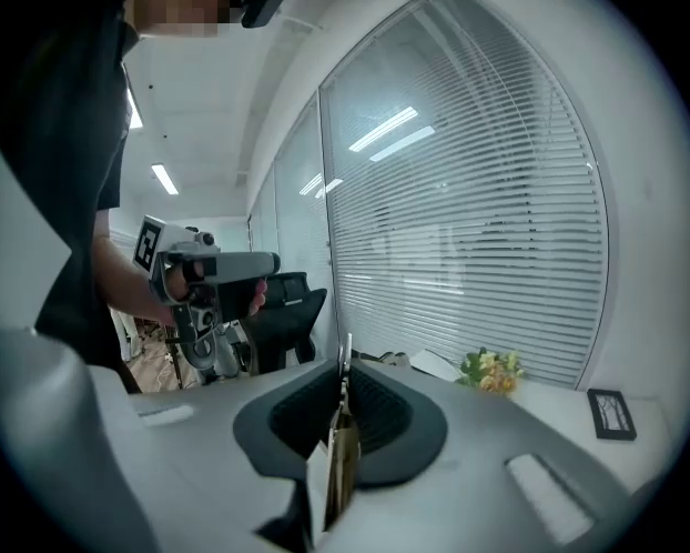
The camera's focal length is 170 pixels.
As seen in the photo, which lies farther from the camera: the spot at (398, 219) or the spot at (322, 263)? The spot at (322, 263)
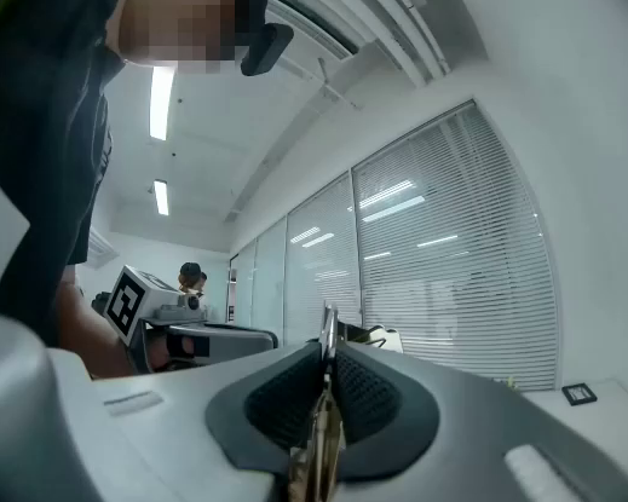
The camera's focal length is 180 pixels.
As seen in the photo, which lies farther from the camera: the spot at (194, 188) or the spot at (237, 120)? The spot at (194, 188)
